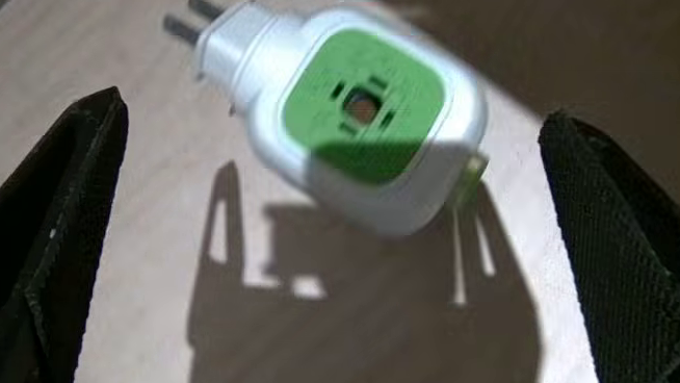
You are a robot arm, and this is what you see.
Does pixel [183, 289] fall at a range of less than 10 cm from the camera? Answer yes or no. No
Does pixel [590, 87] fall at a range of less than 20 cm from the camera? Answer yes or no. No
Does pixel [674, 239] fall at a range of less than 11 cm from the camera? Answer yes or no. Yes
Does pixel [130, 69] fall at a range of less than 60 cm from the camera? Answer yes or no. Yes
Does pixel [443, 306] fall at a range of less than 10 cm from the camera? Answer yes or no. No
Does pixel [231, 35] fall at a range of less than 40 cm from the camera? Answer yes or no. Yes
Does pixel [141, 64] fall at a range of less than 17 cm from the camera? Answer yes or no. No
